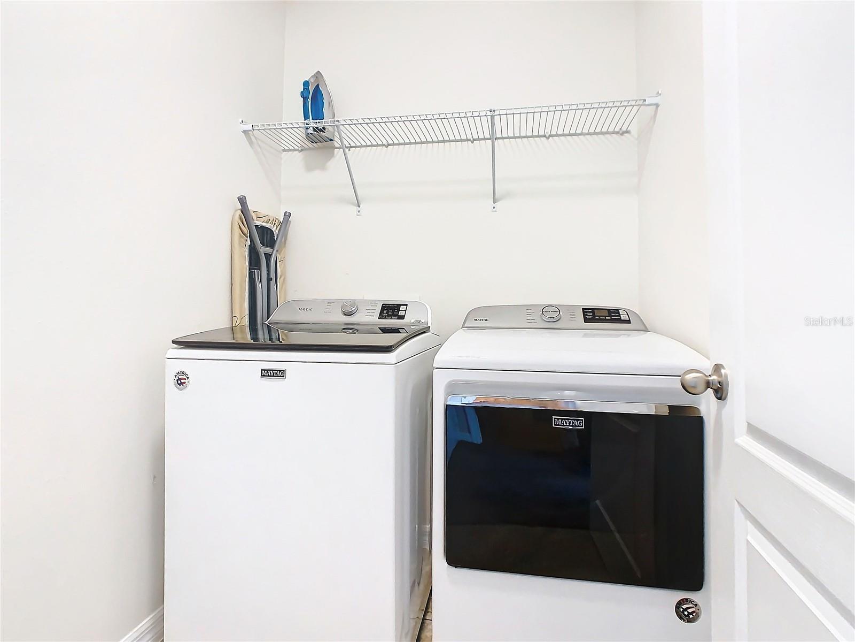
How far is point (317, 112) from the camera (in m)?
1.930
